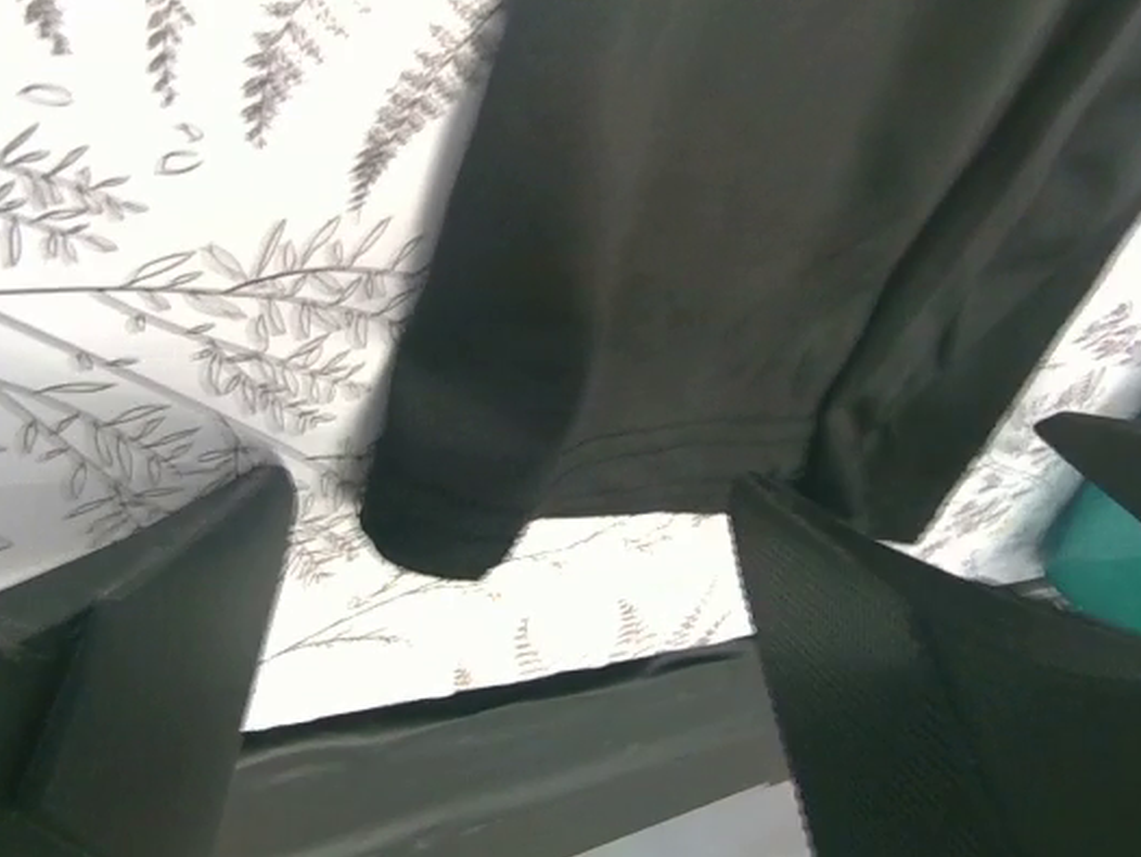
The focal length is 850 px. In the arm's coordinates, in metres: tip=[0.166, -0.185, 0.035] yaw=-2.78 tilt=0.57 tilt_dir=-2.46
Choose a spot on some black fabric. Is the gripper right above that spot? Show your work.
Black fabric: at (803, 94)
Where the gripper would land: (463, 437)
Offset right in the image ≈ 0.074 m
Offset up in the image ≈ 0.050 m
Image right, in the arm's axes = (cos(yaw), sin(yaw)) = (cos(-2.78), sin(-2.78)) = (-0.935, -0.354)
Image up, in the arm's axes = (-sin(yaw), cos(yaw)) = (0.354, -0.935)
Move = offset right * image right + offset up * image up = 0.074 * (-0.935, -0.354) + 0.050 * (0.354, -0.935) = (-0.051, -0.073) m
Target = tip + move = (0.166, -0.185) + (-0.051, -0.073) = (0.115, -0.258) m
Length of the move = sqrt((-0.051)^2 + (-0.073)^2) = 0.089 m
Lined up (within 0.02 m)? 0.089 >= 0.02, so no
